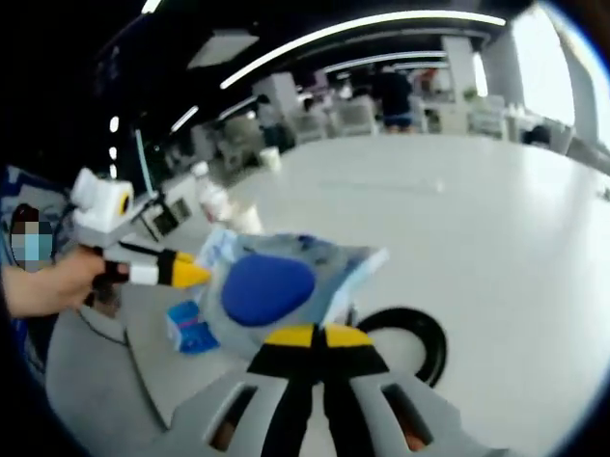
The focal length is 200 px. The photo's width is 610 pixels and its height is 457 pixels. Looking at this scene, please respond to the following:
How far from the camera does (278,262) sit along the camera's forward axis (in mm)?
180

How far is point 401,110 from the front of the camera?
197.3 centimetres

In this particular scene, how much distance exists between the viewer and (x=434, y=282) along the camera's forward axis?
0.202 meters

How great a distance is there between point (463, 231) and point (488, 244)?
0.048m

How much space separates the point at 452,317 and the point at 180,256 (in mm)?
313

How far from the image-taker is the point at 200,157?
4.368m

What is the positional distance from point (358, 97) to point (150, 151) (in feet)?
15.174

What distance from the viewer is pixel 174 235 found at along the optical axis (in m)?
0.579

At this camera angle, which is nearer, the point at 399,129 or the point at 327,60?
the point at 399,129

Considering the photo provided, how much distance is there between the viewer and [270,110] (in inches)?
122.06

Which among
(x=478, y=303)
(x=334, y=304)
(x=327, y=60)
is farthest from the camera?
(x=327, y=60)

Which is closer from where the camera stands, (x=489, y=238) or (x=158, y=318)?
(x=489, y=238)

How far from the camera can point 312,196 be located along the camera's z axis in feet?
1.611

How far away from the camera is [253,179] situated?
2.608ft

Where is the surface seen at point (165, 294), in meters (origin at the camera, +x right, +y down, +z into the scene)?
(-0.287, 0.132, 0.332)

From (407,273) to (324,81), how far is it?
341.7 cm

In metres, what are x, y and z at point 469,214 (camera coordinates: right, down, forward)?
(0.281, -0.026, 0.268)
